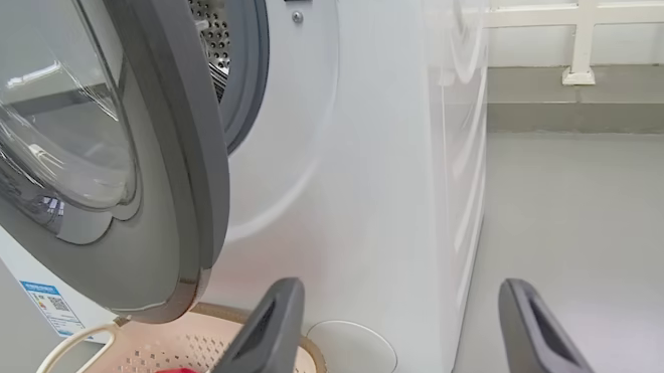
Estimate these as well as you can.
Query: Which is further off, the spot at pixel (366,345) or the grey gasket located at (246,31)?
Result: Of the spot at pixel (366,345) and the grey gasket located at (246,31), the more distant from the viewpoint is the spot at pixel (366,345).
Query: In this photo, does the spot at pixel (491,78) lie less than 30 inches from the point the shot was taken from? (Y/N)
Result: N
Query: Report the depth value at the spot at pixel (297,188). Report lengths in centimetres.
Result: The spot at pixel (297,188) is at a depth of 44.1 centimetres.
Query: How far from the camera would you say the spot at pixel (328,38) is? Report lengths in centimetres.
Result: Seen from the camera, the spot at pixel (328,38) lies at a depth of 37.5 centimetres.
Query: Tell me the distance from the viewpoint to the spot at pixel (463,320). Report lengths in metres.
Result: Measured from the camera, the spot at pixel (463,320) is 0.650 metres away.
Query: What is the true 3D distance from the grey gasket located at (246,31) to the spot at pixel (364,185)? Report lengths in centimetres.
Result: distance from the grey gasket located at (246,31) to the spot at pixel (364,185) is roughly 15.1 centimetres
